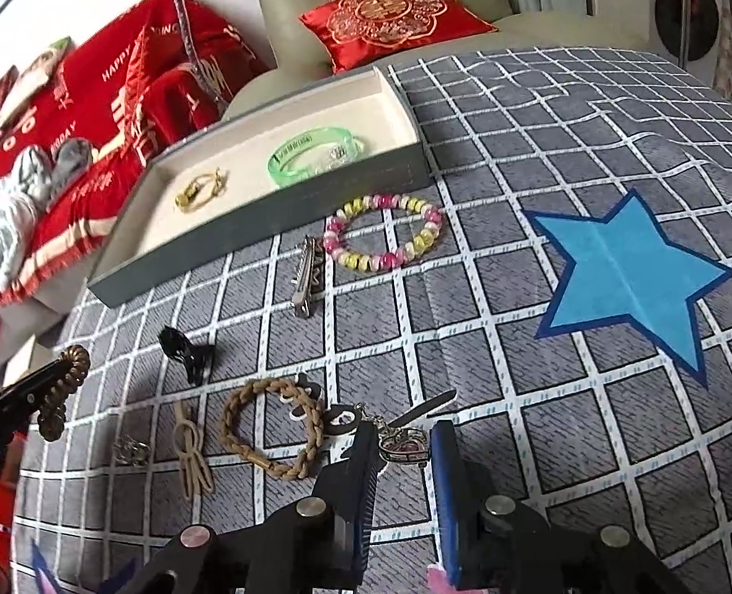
Input: In this picture, how far from the camera is the silver clip @ (307, 281)? Answer in millimeters. Digits only.
Output: 215
Input: In this picture, how far from the camera is point (586, 92)? Answer in millimeters. Digits only.
Output: 295
Input: In this picture, how far from the camera is the pink heart pendant @ (406, 443)? Answer in millimeters. Digits only.
Output: 144
Input: In this picture, how far from the camera is point (80, 429)? Answer in millimeters. Digits only.
Output: 219
